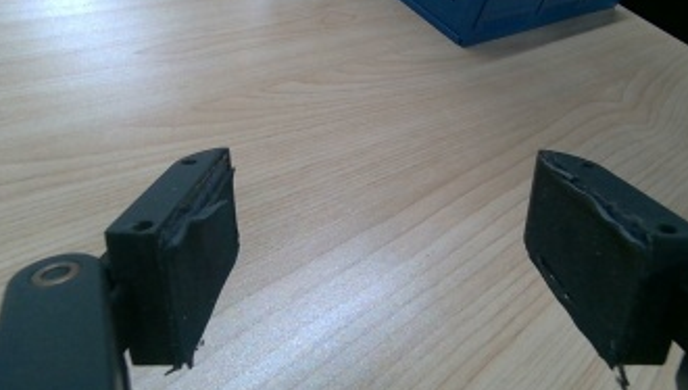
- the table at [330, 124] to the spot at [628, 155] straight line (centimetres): 19.6
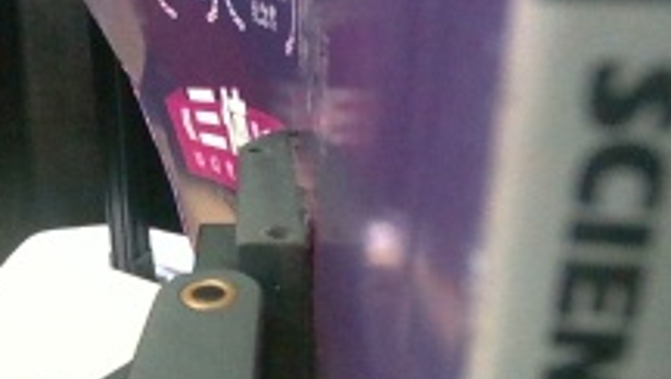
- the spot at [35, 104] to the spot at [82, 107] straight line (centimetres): 11.1
